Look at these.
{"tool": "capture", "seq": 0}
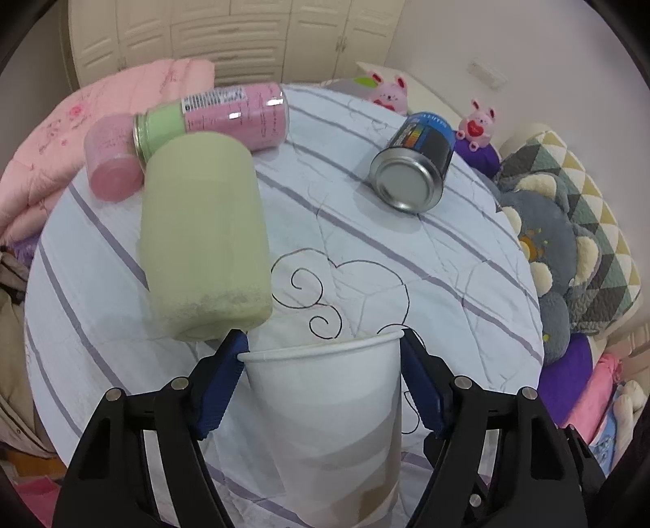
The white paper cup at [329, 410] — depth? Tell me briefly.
Around 7.9 cm.
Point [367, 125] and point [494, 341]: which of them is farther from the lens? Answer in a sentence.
Point [367, 125] is deeper.
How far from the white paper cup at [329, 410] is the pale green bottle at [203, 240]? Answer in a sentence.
It's about 8.6 cm.
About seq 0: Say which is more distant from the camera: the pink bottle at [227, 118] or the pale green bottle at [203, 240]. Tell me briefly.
The pink bottle.
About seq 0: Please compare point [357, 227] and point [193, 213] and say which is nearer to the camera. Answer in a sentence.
The nearer one is point [193, 213].
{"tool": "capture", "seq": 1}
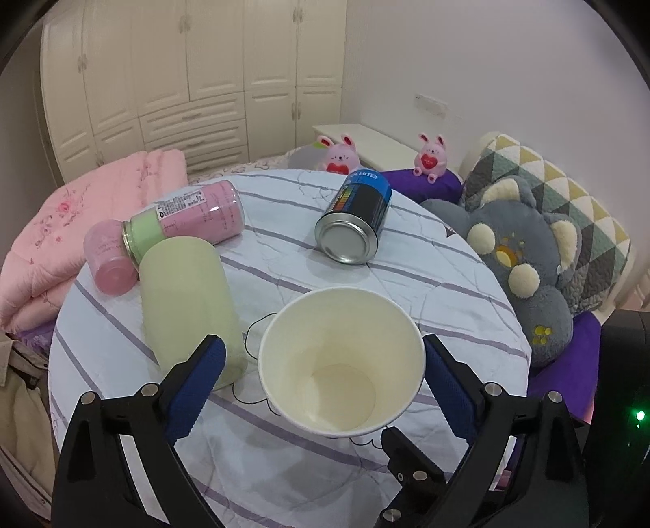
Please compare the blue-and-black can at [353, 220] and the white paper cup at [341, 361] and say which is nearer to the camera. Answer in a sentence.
Pretty sure it's the white paper cup.
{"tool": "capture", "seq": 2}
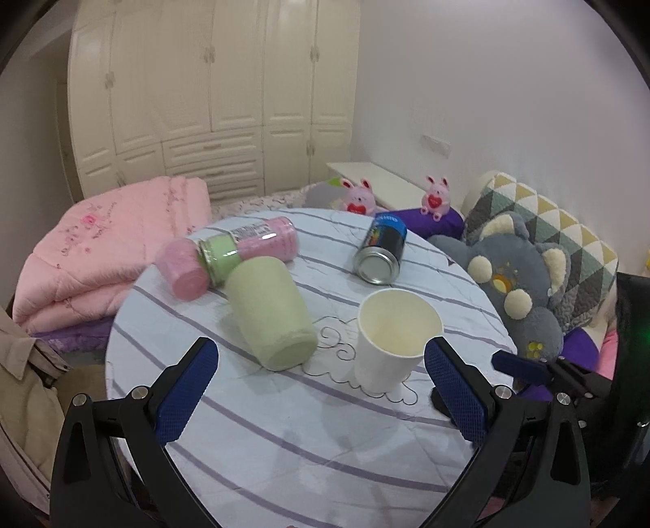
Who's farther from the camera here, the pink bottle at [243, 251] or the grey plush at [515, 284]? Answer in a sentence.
It would be the grey plush.
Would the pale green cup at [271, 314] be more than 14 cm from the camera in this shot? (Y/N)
Y
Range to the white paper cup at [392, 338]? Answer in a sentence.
That's 22.2 cm.
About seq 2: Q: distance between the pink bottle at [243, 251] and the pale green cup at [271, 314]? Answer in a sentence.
It's about 12.2 cm.
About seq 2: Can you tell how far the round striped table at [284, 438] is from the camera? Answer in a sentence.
The camera is 17.9 cm from the round striped table at [284, 438].
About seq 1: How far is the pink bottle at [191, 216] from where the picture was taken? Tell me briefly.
Somewhere near 22.6 cm.
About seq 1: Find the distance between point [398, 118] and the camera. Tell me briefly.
Approximately 127.6 cm.
